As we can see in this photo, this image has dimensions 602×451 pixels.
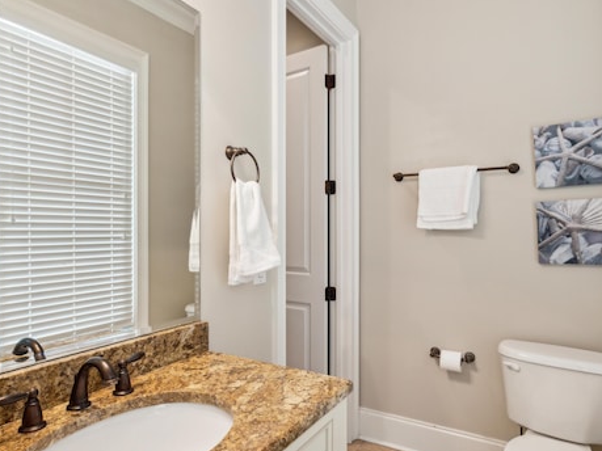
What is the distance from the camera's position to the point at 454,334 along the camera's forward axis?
204 cm

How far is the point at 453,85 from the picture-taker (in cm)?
206

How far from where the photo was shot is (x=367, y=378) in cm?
229

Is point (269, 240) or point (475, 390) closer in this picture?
point (269, 240)

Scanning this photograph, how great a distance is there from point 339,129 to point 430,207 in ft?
2.24

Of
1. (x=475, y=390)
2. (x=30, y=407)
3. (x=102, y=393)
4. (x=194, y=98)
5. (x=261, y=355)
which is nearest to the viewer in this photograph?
(x=30, y=407)

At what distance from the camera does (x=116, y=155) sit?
106cm

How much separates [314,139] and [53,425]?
6.13ft

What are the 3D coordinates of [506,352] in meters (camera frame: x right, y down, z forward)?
(0.91, 0.56, 1.74)

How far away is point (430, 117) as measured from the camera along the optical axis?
2.11m

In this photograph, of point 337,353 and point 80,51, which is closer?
point 80,51

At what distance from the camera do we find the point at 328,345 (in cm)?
231

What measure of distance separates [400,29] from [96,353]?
215cm

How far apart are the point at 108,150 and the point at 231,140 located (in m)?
0.45

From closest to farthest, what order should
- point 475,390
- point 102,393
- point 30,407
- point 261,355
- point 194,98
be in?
point 30,407, point 102,393, point 194,98, point 261,355, point 475,390

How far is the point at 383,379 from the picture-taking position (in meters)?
2.24

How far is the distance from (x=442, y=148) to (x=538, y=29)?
0.67 m

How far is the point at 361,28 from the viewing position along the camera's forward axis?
2329mm

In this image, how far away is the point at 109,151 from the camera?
3.42 feet

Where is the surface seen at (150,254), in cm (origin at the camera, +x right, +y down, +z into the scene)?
(-43, 9, 114)

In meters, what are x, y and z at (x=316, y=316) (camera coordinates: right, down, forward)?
(0.09, 0.54, 2.31)

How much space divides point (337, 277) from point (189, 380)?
4.42 ft

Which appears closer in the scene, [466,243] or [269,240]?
[269,240]
